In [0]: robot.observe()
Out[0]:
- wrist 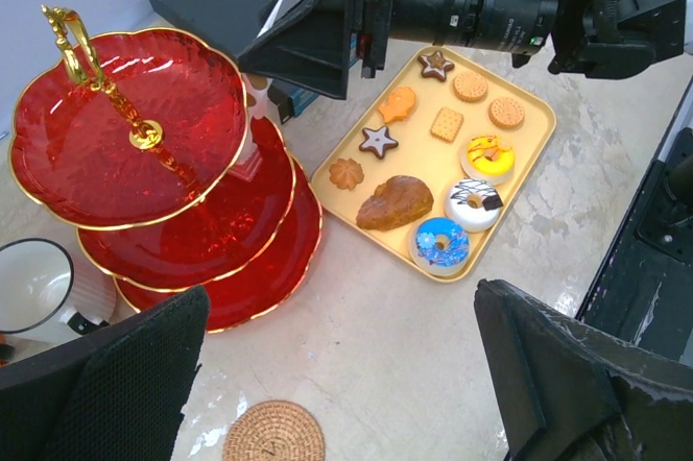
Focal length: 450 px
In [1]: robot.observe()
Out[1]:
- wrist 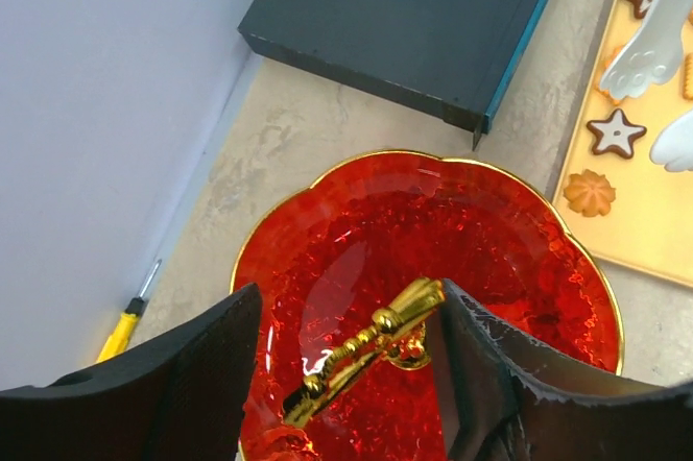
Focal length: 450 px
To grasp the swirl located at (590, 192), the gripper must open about 42 millimeters.
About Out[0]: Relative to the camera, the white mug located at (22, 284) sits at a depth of 453 millimeters.
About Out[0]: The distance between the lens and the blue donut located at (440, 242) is 518 millimeters.
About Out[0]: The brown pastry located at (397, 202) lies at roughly 535 millimeters from the camera.
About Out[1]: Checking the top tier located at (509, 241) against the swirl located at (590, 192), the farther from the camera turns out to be the swirl.
